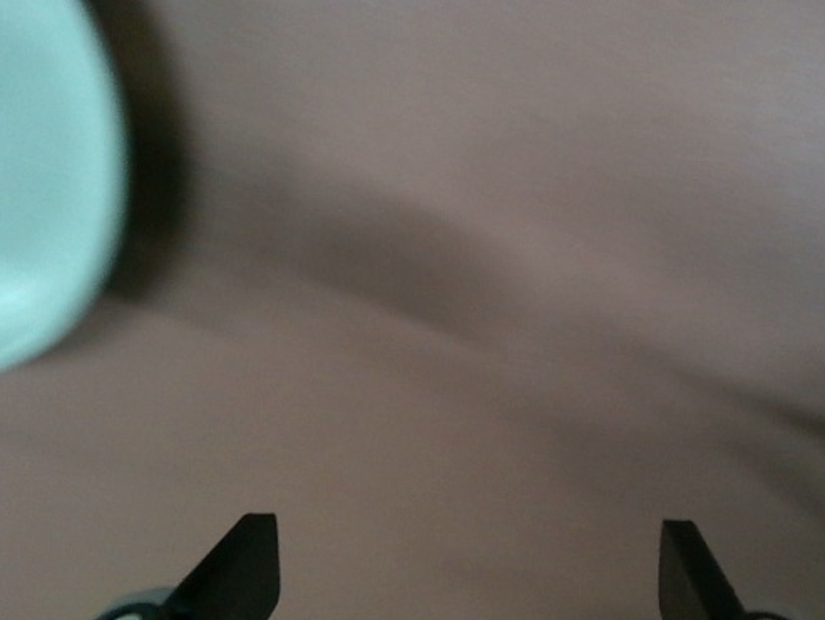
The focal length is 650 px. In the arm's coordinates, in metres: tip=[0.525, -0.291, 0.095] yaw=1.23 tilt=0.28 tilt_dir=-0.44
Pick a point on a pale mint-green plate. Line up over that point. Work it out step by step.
Pale mint-green plate: pixel (46, 118)
Where the gripper would land: (491, 376)
Error right in the picture: about -0.149 m
Error up in the picture: about 0.102 m
Picture right, in the arm's axes = (cos(yaw), sin(yaw)) = (cos(1.23), sin(1.23)) = (0.334, 0.942)
Picture up, in the arm's axes = (-sin(yaw), cos(yaw)) = (-0.942, 0.334)
Move = error right * picture right + error up * picture up = -0.149 * (0.334, 0.942) + 0.102 * (-0.942, 0.334) = (-0.146, -0.106) m
Goal = tip + move = (0.525, -0.291) + (-0.146, -0.106) = (0.379, -0.397) m
Length of the move = sqrt((-0.146)^2 + (-0.106)^2) = 0.180 m
Lined up before moving (within 0.02 m)? 0.180 >= 0.02, so no
